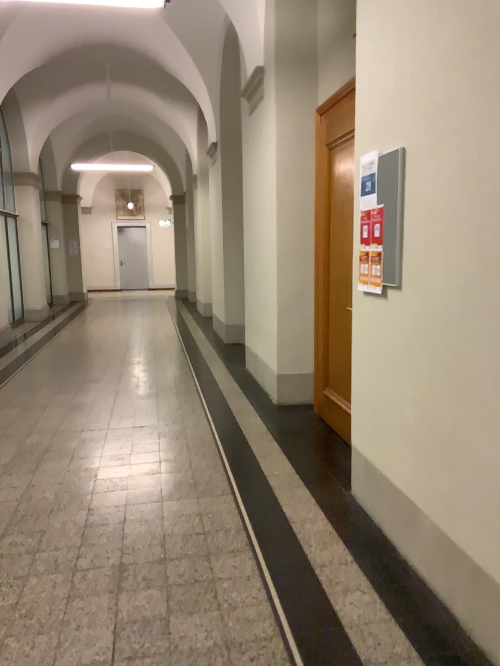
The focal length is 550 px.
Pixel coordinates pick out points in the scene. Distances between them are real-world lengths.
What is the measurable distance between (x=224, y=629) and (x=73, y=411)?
310cm

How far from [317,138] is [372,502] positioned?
280cm

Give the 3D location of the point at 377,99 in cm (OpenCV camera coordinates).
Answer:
(60, -106, 257)

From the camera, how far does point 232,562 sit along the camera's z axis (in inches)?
98.0

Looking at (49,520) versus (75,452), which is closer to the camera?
(49,520)

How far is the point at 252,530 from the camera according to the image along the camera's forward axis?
2.77 metres

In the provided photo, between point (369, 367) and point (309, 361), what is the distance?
1.98 metres

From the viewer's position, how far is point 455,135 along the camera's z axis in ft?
6.36

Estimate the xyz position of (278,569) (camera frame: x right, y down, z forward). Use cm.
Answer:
(13, 107, 241)

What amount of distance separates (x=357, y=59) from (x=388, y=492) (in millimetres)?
2164

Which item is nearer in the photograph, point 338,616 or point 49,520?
point 338,616

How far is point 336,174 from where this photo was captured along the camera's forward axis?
398cm

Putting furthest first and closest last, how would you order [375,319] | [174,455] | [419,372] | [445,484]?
[174,455] > [375,319] > [419,372] > [445,484]

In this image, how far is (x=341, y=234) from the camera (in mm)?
3992

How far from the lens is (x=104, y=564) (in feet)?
8.14

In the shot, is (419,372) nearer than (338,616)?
No

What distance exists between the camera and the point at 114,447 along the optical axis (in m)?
3.93

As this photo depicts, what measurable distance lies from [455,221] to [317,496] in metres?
1.80

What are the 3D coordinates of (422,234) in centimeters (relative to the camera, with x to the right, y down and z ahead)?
(70, -37, 224)

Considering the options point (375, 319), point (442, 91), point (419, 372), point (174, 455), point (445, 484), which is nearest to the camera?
point (442, 91)

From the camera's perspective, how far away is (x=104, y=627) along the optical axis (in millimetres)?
2076

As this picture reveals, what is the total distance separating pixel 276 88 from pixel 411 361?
3.25m

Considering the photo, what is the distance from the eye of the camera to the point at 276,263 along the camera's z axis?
489 cm
